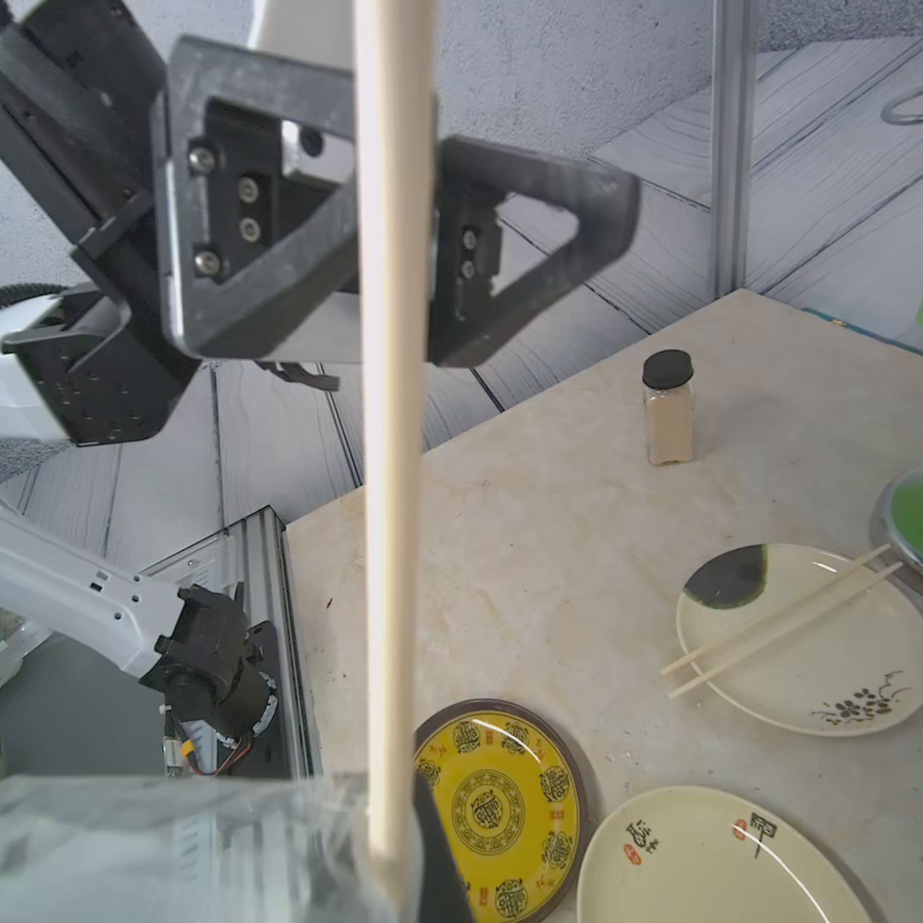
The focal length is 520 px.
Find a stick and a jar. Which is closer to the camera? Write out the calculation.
Stick: pixel (756, 645), depth: about 38.9 cm
Jar: pixel (669, 367), depth: about 48.7 cm
Depths: 38.9 < 48.7
Answer: stick
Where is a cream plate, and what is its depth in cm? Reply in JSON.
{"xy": [689, 857], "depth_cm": 32.5}
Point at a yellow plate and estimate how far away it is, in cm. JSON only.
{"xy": [494, 761], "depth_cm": 40.6}
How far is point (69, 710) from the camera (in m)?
0.612
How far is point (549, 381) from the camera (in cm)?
75.0
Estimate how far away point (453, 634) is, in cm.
50.0
